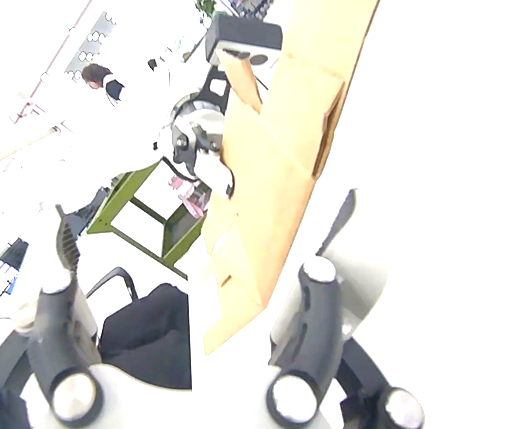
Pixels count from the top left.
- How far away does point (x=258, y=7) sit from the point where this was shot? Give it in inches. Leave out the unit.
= 195.6
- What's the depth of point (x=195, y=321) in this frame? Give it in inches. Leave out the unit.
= 20.2
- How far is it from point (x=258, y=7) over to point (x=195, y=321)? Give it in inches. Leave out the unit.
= 232.4
